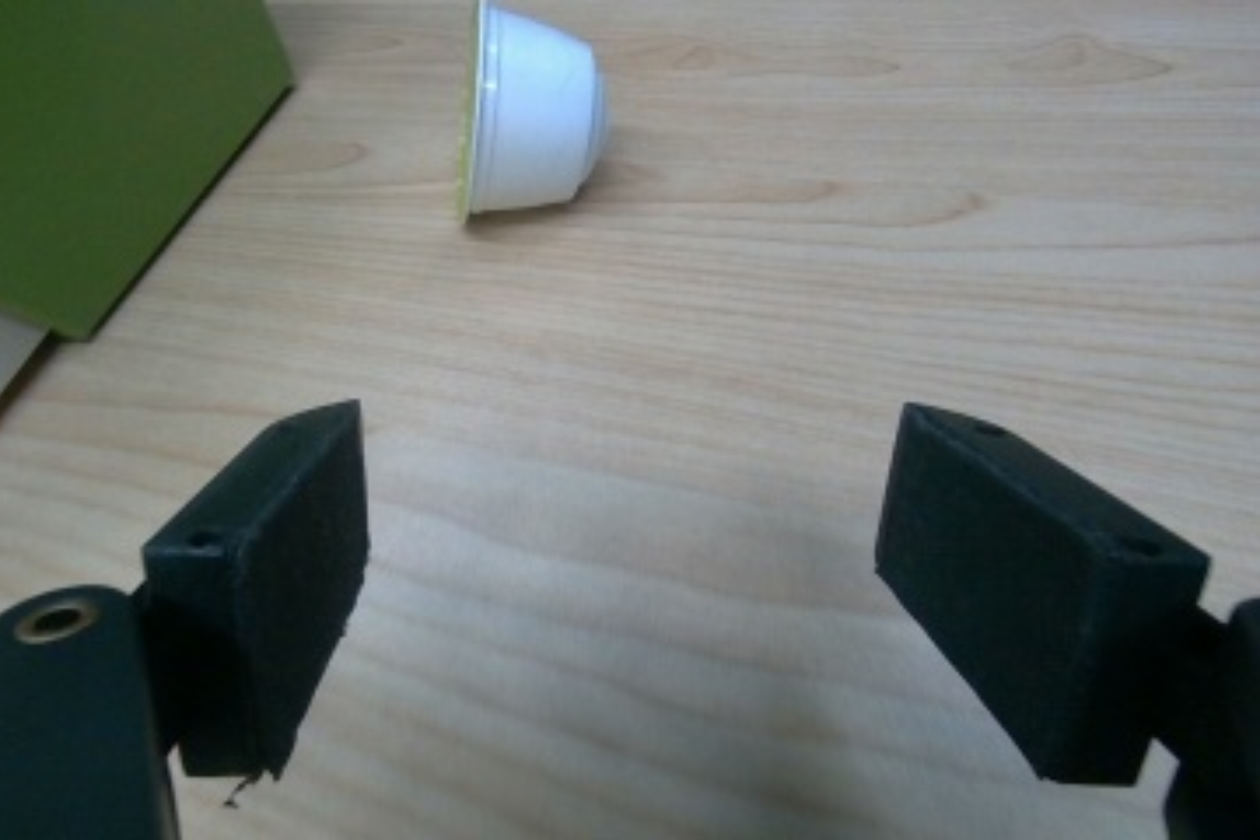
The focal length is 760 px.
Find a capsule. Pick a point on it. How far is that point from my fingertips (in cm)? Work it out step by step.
Where the fingertips would meet: pixel (608, 463), depth ~ 11.2 cm
Capsule: pixel (530, 110), depth ~ 17.3 cm
Forward = object depth - fingertip depth = 17.3 - 11.2 = 6.1 cm
Right of the fingertips ~ -1.3 cm
Down from the fingertips ~ -7.7 cm
Distance = sqrt(forward**2 + right**2 + down**2) = sqrt(6.1**2 + (-1.3)**2 + (-7.7)**2) = 9.9 cm
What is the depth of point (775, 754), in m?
0.116
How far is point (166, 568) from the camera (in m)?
0.065
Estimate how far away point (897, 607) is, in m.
0.127
